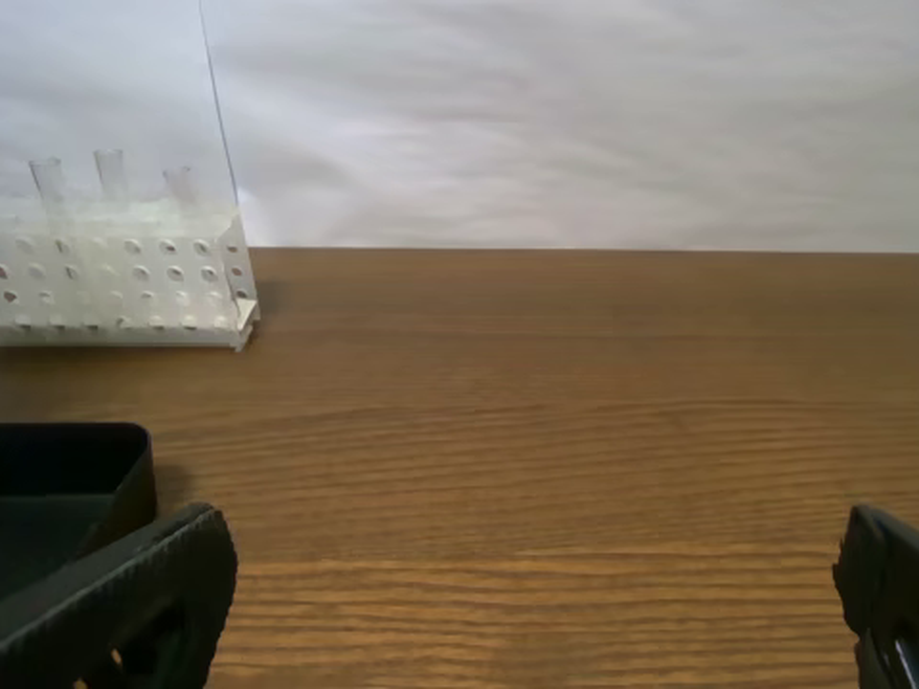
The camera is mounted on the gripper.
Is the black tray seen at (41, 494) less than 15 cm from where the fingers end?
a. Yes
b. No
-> b
